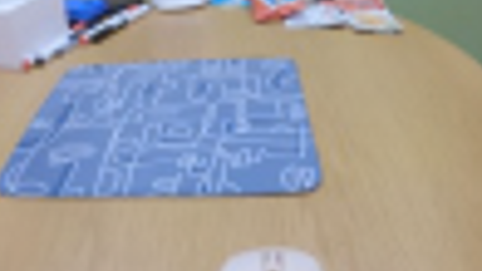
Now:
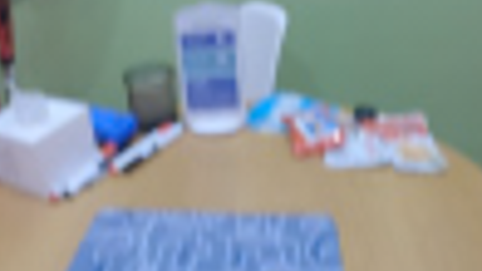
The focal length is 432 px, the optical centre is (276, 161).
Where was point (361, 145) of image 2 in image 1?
[320, 13]
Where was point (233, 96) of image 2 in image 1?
out of view
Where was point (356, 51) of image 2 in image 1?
out of view
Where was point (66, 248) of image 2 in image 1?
[36, 100]
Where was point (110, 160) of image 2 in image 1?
[80, 33]
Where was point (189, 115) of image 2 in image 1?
out of view
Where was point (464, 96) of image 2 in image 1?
[427, 8]
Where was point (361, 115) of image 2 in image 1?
out of view
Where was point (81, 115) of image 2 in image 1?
out of view
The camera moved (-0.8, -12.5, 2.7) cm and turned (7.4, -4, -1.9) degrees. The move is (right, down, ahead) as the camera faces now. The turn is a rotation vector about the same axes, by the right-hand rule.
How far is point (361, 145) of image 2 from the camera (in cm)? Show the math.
In image 1: (320, 13)
Lens distortion: too large to triangulate
Estimated depth ≈ 66.7 cm
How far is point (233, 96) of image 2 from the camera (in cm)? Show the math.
In image 1: out of view, so can't triangulate
Estimated depth ≈ 69.4 cm
